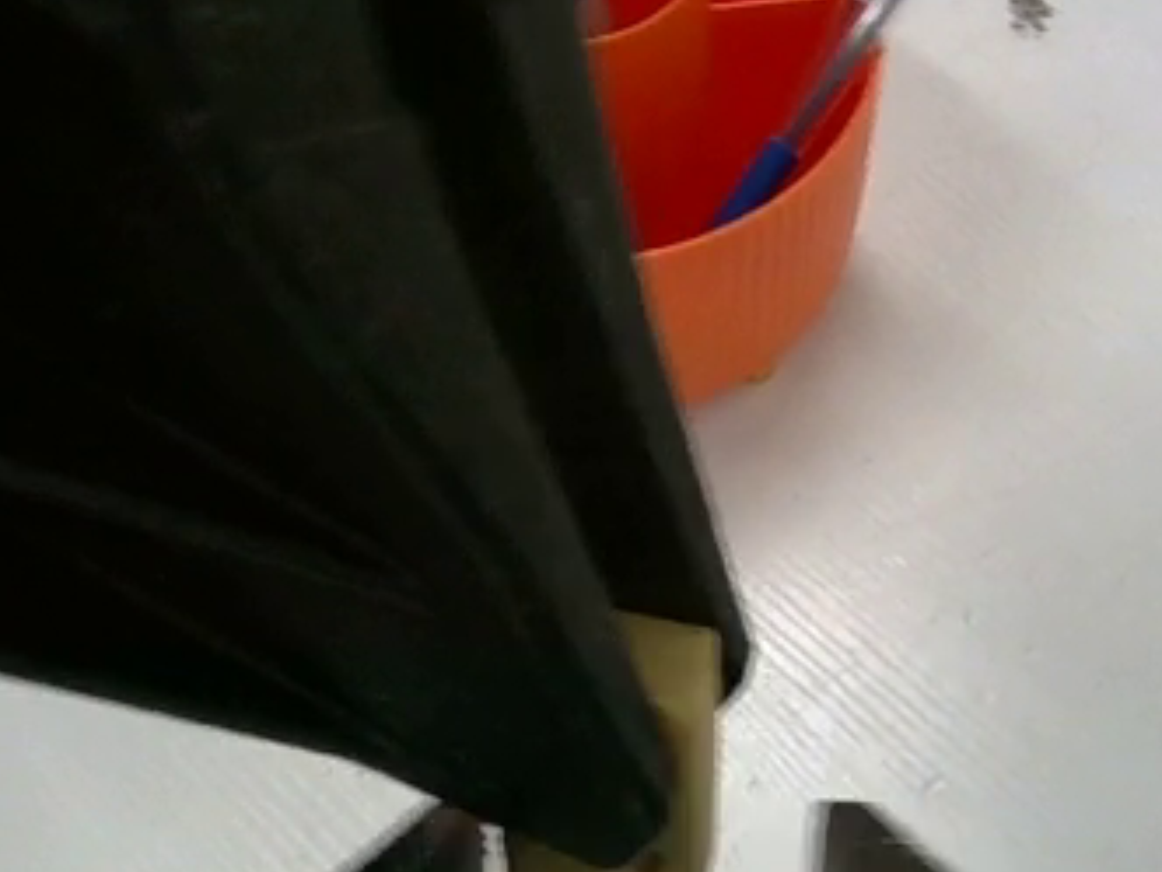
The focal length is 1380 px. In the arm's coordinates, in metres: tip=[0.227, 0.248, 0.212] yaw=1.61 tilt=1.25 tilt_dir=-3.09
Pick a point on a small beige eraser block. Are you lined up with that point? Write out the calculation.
Small beige eraser block: pixel (677, 660)
Spot straight below the gripper: (646, 828)
Offset right in the image ≈ 0.004 m
Offset up in the image ≈ 0.010 m
Image right, in the arm's axes = (cos(yaw), sin(yaw)) = (cos(1.61), sin(1.61)) = (-0.039, 0.999)
Image up, in the arm's axes = (-sin(yaw), cos(yaw)) = (-0.999, -0.039)
Move = offset right × image right + offset up × image up = 0.004 × (-0.039, 0.999) + 0.010 × (-0.999, -0.039) = (-0.010, 0.004) m
Target = tip + move = (0.227, 0.248) + (-0.010, 0.004) = (0.217, 0.252) m
Distance to move = √((-0.010)² + 0.004²) = 0.011 m
Lined up (within 0.02 m)? 0.011 < 0.02, so yes
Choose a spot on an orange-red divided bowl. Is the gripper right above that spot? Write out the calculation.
Orange-red divided bowl: pixel (708, 26)
Spot straight below the gripper: (646, 828)
Offset right in the image ≈ 0.008 m
Offset up in the image ≈ 0.228 m
Image right, in the arm's axes = (cos(yaw), sin(yaw)) = (cos(1.61), sin(1.61)) = (-0.039, 0.999)
Image up, in the arm's axes = (-sin(yaw), cos(yaw)) = (-0.999, -0.039)
Move = offset right × image right + offset up × image up = 0.008 × (-0.039, 0.999) + 0.228 × (-0.999, -0.039) = (-0.228, -0.001) m
Target = tip + move = (0.227, 0.248) + (-0.228, -0.001) = (-0.001, 0.247) m
Distance to move = √((-0.228)² + (-0.001)²) = 0.228 m
Lined up (within 0.02 m)? 0.228 ≥ 0.02, so no
